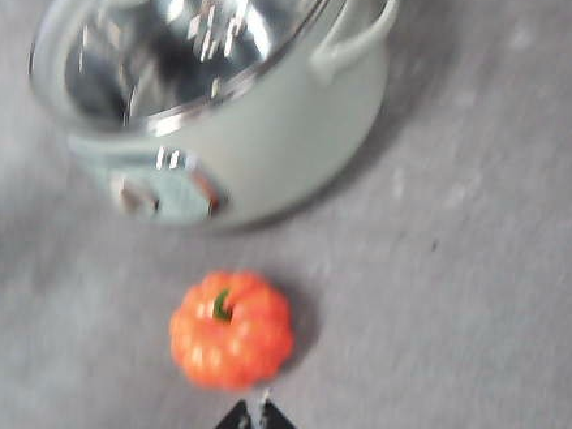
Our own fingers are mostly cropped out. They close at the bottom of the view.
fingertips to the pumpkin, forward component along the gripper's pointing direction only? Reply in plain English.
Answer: The remaining forward travel before the fingers are even with the pumpkin is 22.9 cm.
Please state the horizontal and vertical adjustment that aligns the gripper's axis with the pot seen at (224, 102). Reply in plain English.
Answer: Centering the claw on the pot means moving it 1.6 cm to the left and 5.7 cm up.
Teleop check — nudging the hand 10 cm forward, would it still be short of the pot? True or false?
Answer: true
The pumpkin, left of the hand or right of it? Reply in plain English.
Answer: From the hand's current position, the pumpkin is to the left.
